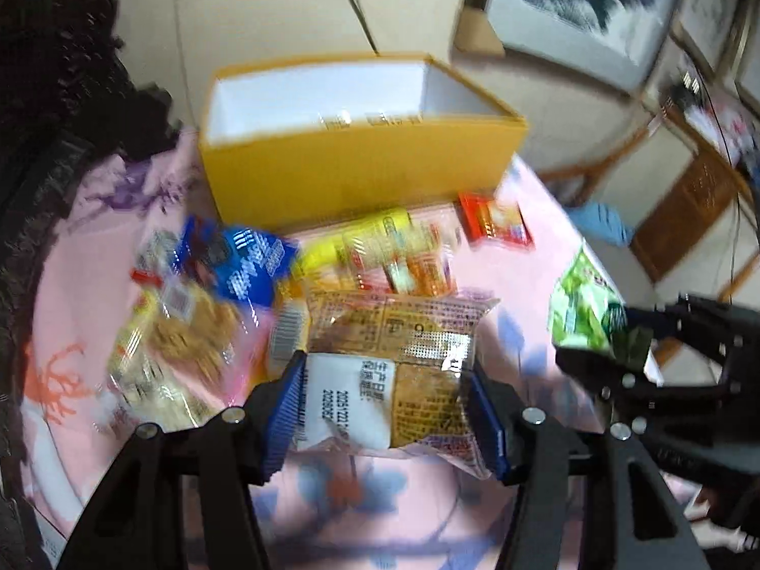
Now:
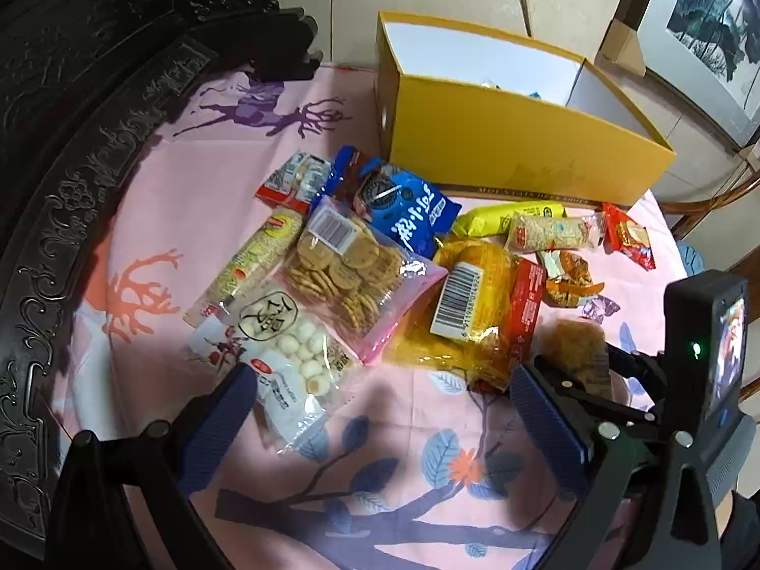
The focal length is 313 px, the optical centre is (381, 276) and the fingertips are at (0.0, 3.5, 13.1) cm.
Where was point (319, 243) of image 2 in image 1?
[171, 314]
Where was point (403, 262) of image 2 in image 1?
[237, 317]
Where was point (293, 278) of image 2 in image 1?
[160, 347]
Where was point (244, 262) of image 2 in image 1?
[124, 341]
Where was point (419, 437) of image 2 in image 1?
[291, 468]
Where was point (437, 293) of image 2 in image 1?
[268, 339]
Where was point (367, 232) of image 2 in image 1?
[205, 297]
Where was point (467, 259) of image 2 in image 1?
[294, 298]
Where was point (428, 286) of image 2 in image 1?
[265, 332]
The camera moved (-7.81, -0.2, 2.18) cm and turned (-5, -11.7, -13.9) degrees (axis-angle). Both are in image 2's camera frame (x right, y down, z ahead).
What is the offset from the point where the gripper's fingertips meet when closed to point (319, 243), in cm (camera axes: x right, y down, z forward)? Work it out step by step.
In image 1: (171, 314)
Lens distortion: too large to triangulate
Depth ≈ 20.9 cm
Right of the camera = (x − centre x) × depth / focal length = (319 − 381) × 20.9 / 313 = -4.1 cm
Down from the camera = (y − centre y) × depth / focal length = (243 − 276) × 20.9 / 313 = -2.2 cm
From the fingertips = (right, down, depth) − fingertips = (-4.1, -2.2, 20.9) − (0.0, 3.5, 13.1) = (-4.1, -5.7, 7.8) cm
If I closed now, would that point be between the fingertips? no
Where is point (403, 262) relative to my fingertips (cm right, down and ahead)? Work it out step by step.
In image 1: (237, 317)
Lens distortion: too large to triangulate
Depth ≈ 20.7 cm
Right of the camera = (x − centre x) × depth / focal length = (403 − 381) × 20.7 / 313 = 1.5 cm
Down from the camera = (y − centre y) × depth / focal length = (262 − 276) × 20.7 / 313 = -0.9 cm
From the fingertips = (right, down, depth) − fingertips = (1.5, -0.9, 20.7) − (0.0, 3.5, 13.1) = (1.5, -4.4, 7.6) cm
If I closed now, would that point be between the fingertips? no
